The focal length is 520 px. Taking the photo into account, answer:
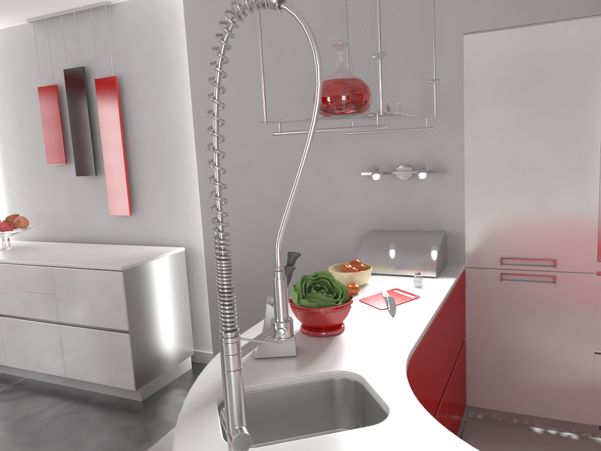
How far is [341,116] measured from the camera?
68.0 inches

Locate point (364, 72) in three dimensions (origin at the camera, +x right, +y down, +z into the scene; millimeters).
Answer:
(340, -817, 2781)

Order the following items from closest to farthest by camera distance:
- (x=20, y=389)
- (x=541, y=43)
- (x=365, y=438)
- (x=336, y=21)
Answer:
(x=365, y=438) < (x=541, y=43) < (x=336, y=21) < (x=20, y=389)

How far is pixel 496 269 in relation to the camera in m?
2.65

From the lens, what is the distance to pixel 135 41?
11.9 ft

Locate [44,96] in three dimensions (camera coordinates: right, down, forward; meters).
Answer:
(-1.97, -1.00, 4.01)

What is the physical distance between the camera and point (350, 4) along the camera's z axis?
276cm

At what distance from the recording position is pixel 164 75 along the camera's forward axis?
359 cm

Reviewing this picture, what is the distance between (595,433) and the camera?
263cm

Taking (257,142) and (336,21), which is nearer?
(336,21)

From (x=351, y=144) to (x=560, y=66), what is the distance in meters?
1.07

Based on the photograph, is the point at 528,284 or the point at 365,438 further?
the point at 528,284

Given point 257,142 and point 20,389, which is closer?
point 257,142

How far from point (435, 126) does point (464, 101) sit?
0.60 feet

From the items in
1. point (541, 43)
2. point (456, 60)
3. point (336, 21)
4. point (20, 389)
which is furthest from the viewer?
point (20, 389)

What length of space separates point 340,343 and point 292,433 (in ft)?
1.13

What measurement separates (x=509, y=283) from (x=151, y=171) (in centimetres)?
252

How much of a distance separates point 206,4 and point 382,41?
1.13 metres

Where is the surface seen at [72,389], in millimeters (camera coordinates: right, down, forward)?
(-1539, 1107, 3513)

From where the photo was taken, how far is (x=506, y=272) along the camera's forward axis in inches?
104

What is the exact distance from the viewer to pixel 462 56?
8.40 feet

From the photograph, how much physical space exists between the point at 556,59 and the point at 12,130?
4.05m

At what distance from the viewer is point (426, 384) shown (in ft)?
6.13
